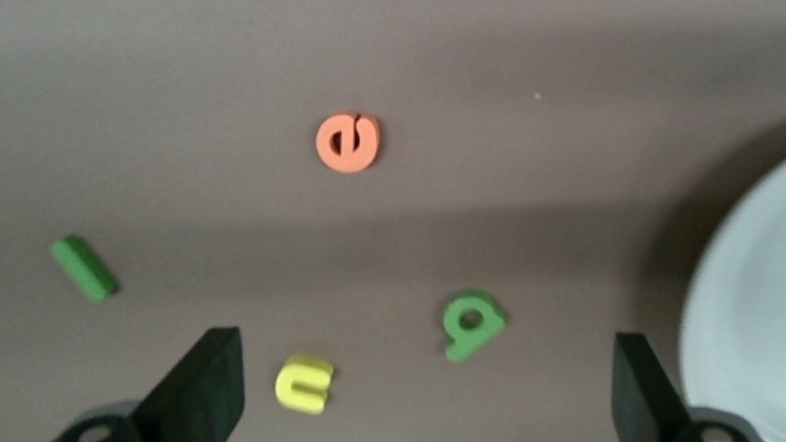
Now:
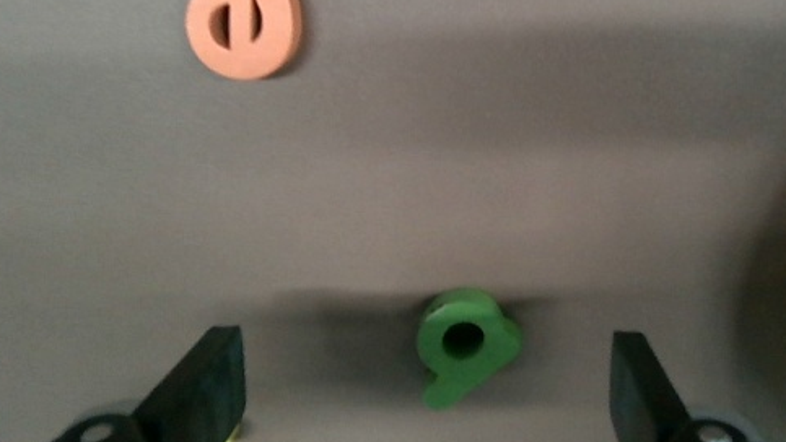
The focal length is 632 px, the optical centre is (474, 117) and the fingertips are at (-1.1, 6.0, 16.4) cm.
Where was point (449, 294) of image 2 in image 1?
[462, 291]
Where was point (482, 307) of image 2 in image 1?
[482, 300]
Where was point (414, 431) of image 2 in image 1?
[438, 373]
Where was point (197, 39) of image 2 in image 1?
[322, 150]
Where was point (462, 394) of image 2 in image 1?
[469, 351]
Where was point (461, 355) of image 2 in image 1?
[469, 328]
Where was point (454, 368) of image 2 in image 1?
[465, 335]
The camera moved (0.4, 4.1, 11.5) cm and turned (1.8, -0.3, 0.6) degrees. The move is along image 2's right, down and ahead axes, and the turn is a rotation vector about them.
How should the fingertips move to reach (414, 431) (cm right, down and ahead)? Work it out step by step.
Same point in image 1: (438, 373)
Lens distortion: small
With the camera's turn undone = (438, 373) rotated by (-1.8, 0.3, -0.6) degrees = (444, 397)
Disparity in y = 397 − 431 = -34 px
Pixels from centre = 397 − 117 = 280 px
Depth = (focal length × move down − pixels from centre × move ahead) / disparity = (632 × 4.1 − 280 × 11.5) / (-34) = (2591.2 − 3220) / (-34) = -628.8 / (-34) = 18.5 cm
Right of the camera = (x − centre x) × depth / focal length = (414 − 474) × 18.5 / 632 = -1.8 cm
Down from the camera = (y − centre y) × depth / focal length = (431 − 117) × 18.5 / 632 = 9.2 cm
Offset = (right, down, depth) − fingertips = (-1.8, 9.2, 18.5) − (-1.1, 6.0, 16.4) = (-0.7, 3.2, 2.1) cm
Between the fingers? no
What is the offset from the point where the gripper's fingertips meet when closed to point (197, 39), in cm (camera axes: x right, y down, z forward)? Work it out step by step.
Same point in image 1: (322, 150)
Lens distortion: small
With the camera's turn undone = (322, 150) rotated by (-1.8, 0.3, -0.6) degrees = (326, 171)
Disparity in y = 171 − 39 = 132 px
Pixels from centre = 171 − 117 = 54 px
Depth = (focal length × move down − pixels from centre × move ahead) / disparity = (632 × 4.1 − 54 × 11.5) / 132 = (2591.2 − 621) / 132 = 1970.2 / 132 = 14.9 cm
Right of the camera = (x − centre x) × depth / focal length = (197 − 474) × 14.9 / 632 = -6.5 cm
Down from the camera = (y − centre y) × depth / focal length = (39 − 117) × 14.9 / 632 = -1.8 cm
Offset = (right, down, depth) − fingertips = (-6.5, -1.8, 14.9) − (-1.1, 6.0, 16.4) = (-5.4, -7.8, -1.5) cm
Between the fingers? no
